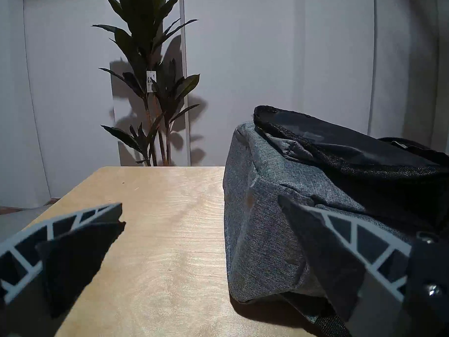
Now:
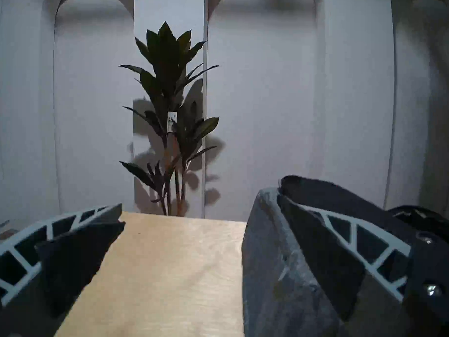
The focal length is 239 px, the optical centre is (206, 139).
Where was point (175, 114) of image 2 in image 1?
[154, 73]
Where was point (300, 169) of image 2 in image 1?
hidden
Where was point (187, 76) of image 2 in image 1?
[164, 32]
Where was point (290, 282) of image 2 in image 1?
[262, 187]
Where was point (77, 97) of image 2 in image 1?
[51, 64]
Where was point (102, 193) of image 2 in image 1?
[87, 161]
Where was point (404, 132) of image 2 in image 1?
[384, 85]
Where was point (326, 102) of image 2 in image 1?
[307, 56]
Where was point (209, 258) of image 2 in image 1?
[192, 198]
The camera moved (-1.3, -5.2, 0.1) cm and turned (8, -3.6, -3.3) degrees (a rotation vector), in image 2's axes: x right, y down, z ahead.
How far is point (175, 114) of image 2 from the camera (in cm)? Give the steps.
In image 1: (154, 73)
Lens distortion: small
Without the rotation = (154, 73) rotated by (-8, 3.6, 3.3) degrees = (174, 106)
Parallax in y = 106 − 114 = -8 px, too small to triangulate
Depth by eye ≈ 147.6 cm
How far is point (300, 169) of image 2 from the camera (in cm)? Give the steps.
In image 1: hidden, so can't triangulate
Depth by eye ≈ 176.7 cm
